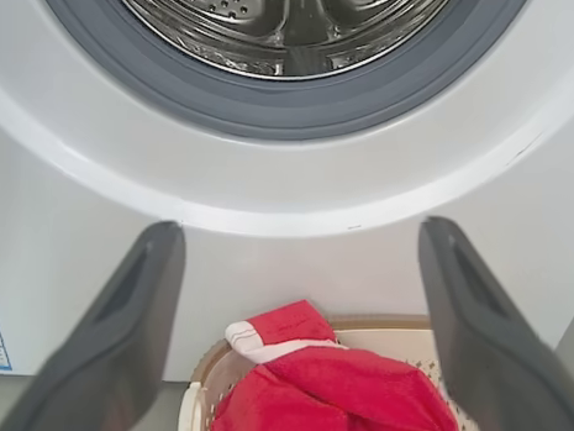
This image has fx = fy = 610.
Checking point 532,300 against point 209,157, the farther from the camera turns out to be point 532,300.
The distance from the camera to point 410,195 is 0.434 metres.
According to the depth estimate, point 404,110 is 0.415 metres from the camera.
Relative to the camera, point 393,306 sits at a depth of 0.474 metres.
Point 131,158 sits 0.421 metres from the camera.
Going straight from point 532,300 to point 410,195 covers 0.162 metres.
